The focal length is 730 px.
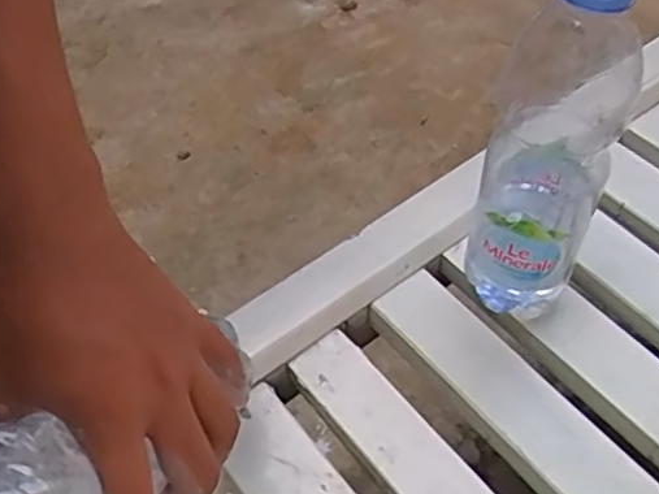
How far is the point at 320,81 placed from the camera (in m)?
1.27

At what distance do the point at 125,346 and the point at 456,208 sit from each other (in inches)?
11.36

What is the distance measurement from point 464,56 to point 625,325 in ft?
2.94

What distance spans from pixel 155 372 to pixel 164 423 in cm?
2.1

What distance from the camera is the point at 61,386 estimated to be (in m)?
0.28

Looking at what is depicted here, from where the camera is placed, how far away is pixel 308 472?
421 mm

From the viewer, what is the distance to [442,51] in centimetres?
130.1

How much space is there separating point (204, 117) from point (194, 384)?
94.4 centimetres

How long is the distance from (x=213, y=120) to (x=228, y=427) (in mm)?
931

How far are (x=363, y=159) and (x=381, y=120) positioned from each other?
9.8 cm

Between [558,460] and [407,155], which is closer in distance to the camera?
[558,460]

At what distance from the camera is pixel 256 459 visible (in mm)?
427

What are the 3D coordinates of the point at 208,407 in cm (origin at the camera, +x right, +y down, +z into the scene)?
(-5.2, 6.9, 31.6)

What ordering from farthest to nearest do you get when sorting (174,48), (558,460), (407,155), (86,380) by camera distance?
1. (174,48)
2. (407,155)
3. (558,460)
4. (86,380)

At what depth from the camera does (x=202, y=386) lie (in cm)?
31.5

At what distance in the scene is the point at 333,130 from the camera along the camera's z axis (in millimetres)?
1149

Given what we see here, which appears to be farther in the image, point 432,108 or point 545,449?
point 432,108

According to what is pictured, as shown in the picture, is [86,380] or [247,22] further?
[247,22]

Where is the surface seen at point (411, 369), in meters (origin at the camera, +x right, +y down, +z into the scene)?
(0.052, 0.078, 0.465)

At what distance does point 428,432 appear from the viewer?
0.43 meters

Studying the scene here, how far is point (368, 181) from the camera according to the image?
109.1 centimetres

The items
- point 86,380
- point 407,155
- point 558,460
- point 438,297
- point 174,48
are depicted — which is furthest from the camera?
point 174,48

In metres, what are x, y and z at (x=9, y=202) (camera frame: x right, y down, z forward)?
(-0.121, -0.017, 0.278)
